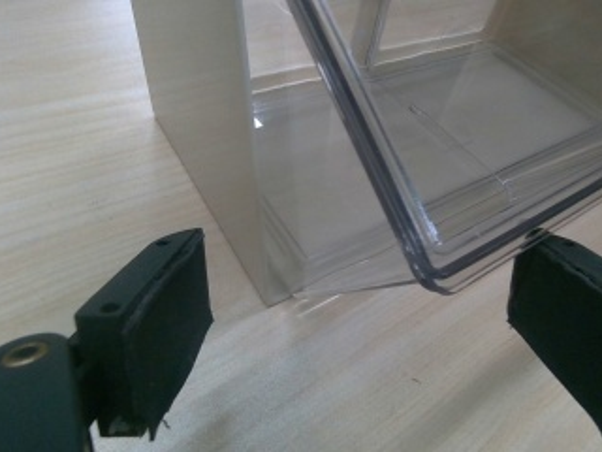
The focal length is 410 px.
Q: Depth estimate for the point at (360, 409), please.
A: about 13 centimetres
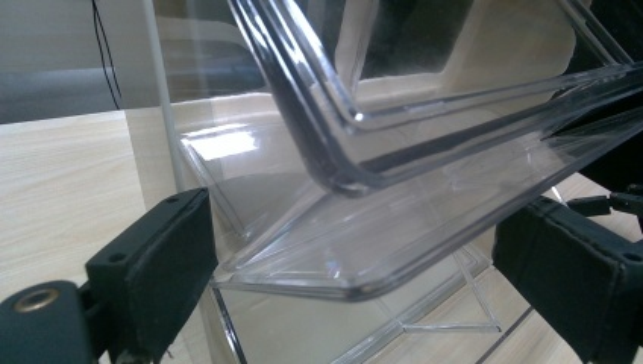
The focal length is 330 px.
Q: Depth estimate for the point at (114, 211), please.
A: about 28 centimetres
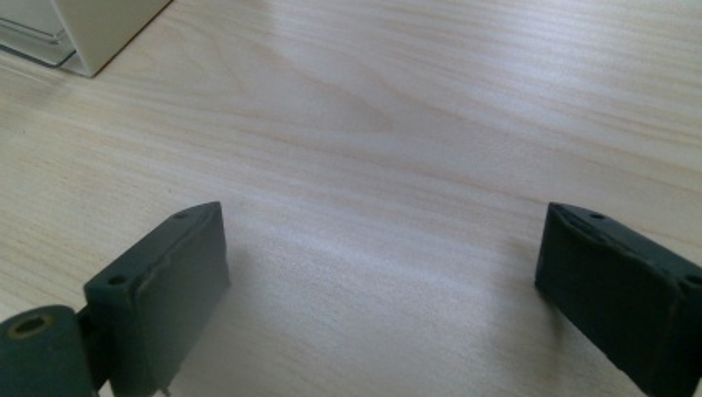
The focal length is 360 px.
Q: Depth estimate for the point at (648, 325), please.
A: about 7 centimetres
